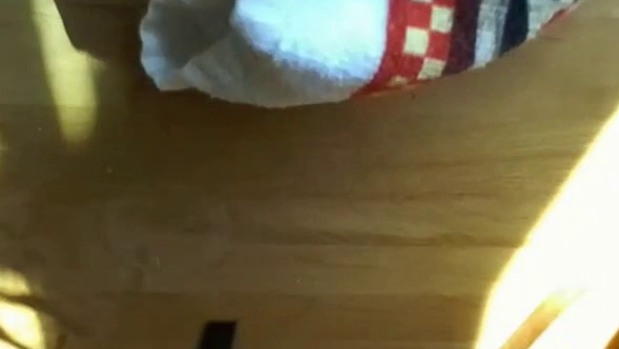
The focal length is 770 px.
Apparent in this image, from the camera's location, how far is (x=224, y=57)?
0.245 meters

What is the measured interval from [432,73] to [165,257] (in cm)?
18.2

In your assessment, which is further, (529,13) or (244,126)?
(244,126)

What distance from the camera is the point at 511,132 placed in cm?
32.2

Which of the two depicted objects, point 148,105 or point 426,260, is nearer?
point 148,105

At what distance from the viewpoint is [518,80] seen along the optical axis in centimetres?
31.0

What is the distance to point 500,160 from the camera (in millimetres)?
329

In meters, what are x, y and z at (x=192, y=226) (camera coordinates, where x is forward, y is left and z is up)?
(0.345, 0.052, -0.024)

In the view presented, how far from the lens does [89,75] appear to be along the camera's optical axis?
30.4 centimetres

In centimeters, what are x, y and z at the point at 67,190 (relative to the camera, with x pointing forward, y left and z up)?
(33.3, 10.4, -0.7)

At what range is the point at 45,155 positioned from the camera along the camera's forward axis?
32.3 centimetres

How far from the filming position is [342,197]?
33.7cm

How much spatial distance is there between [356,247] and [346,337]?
58mm

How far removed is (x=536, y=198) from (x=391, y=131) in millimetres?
74

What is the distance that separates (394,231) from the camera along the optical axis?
0.349 meters

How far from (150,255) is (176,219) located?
0.025 meters

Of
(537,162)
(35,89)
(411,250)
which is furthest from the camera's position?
(411,250)

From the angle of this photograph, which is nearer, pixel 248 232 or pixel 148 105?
pixel 148 105

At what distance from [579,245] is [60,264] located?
0.788ft

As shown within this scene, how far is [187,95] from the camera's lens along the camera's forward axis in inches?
12.19

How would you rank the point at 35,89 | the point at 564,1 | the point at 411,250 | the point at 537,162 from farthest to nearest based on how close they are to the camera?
the point at 411,250 > the point at 537,162 > the point at 35,89 > the point at 564,1

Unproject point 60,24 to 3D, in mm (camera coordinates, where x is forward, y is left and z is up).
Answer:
(293, 92, 55)

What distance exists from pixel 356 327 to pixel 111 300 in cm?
12.1
